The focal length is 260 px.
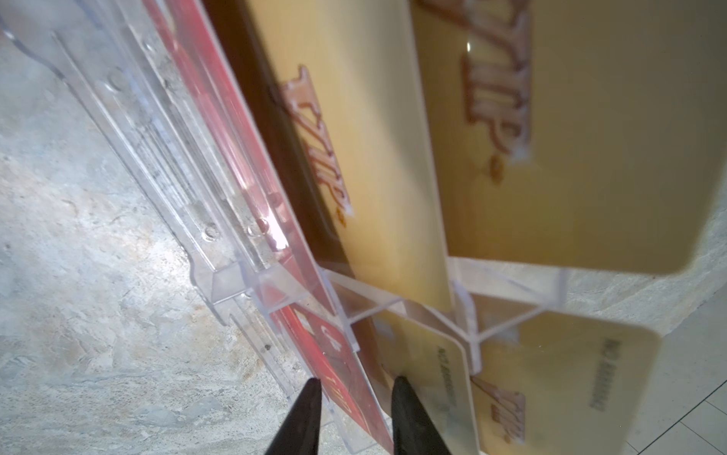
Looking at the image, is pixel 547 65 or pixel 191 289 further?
pixel 191 289

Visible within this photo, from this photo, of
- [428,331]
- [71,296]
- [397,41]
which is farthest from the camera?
[71,296]

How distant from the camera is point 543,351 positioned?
6.5 centimetres

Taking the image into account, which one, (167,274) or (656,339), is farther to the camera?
(167,274)

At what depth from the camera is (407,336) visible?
0.239ft

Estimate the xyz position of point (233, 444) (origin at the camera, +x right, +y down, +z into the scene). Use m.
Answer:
(-0.093, 0.146, 0.172)

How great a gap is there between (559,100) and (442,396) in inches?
2.86

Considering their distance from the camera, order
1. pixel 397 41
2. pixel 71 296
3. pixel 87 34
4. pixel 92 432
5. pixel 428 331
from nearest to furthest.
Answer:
pixel 397 41 → pixel 428 331 → pixel 87 34 → pixel 71 296 → pixel 92 432

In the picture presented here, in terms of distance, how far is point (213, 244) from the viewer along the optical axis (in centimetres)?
12.4

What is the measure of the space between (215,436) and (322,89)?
0.711ft

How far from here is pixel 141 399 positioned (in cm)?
13.9

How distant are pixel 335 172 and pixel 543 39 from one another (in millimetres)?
39

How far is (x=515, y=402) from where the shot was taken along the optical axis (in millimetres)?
80

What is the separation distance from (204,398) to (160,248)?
0.319 ft

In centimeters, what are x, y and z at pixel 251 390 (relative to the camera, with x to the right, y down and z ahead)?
(-7.4, 10.1, 16.1)

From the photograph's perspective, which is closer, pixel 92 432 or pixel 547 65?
pixel 547 65

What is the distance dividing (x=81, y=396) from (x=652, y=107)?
0.234m

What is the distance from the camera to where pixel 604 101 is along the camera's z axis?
0.128 ft

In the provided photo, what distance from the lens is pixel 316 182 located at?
0.065 m

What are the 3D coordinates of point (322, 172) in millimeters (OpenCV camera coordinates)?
(-10, -12, 61)

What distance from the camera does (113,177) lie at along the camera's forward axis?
10.4 cm

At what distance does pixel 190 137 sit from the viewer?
10.8 centimetres

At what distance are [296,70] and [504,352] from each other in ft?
0.272
